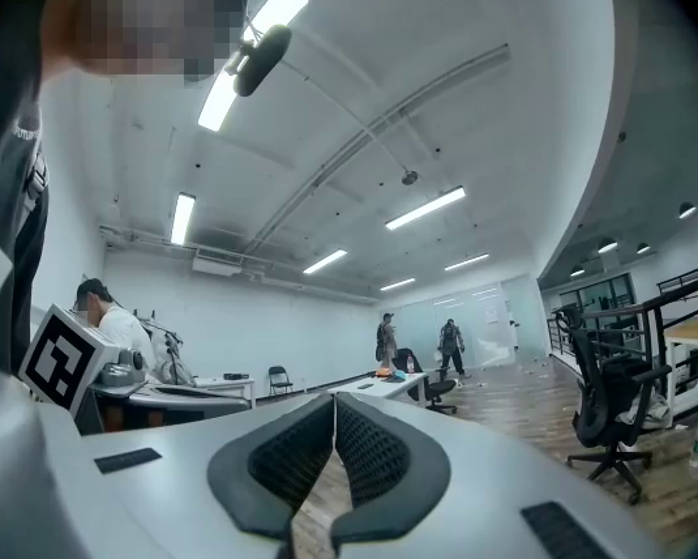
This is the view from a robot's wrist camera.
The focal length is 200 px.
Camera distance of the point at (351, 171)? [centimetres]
297 centimetres

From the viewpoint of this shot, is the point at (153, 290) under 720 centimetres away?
yes

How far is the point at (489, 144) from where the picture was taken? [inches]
96 inches

